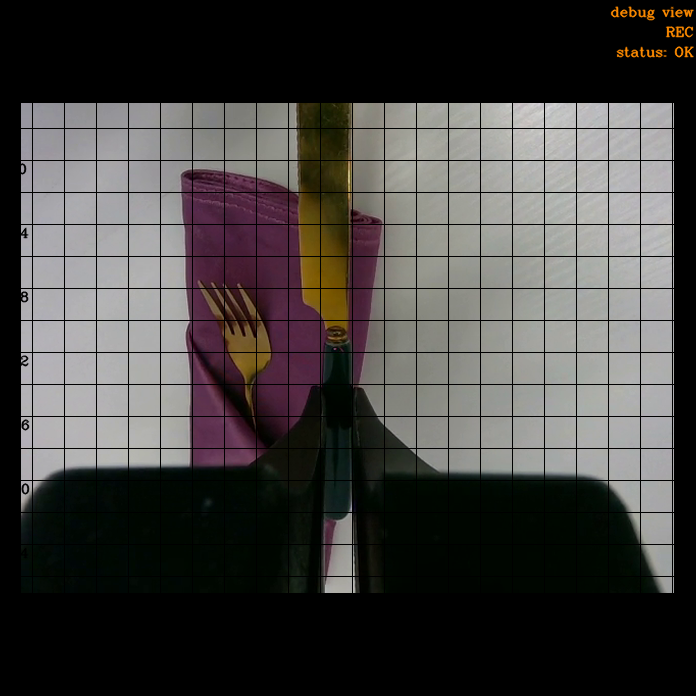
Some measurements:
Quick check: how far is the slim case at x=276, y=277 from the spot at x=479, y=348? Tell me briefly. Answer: Best guess: 9.2 centimeters.
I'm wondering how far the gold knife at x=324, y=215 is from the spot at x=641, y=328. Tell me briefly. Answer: ~13.3 centimeters
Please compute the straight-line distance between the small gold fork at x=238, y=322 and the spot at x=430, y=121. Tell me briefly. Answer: Just about 11.2 centimeters.
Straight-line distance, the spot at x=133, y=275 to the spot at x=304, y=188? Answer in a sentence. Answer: I get 12.4 centimeters.
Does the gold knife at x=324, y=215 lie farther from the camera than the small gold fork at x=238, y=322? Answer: No
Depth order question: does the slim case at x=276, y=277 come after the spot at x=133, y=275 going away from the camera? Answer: No
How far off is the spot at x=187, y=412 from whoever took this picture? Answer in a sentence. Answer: It's roughly 23.2 centimeters from the lens.
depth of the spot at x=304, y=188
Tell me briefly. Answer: 11.7 centimeters from the camera.
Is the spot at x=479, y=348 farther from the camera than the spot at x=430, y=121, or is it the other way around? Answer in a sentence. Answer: The spot at x=479, y=348 is farther.
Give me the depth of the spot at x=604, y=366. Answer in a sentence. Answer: I'd estimate 16.8 centimeters.
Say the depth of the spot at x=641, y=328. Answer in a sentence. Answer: It's roughly 15.8 centimeters from the lens.
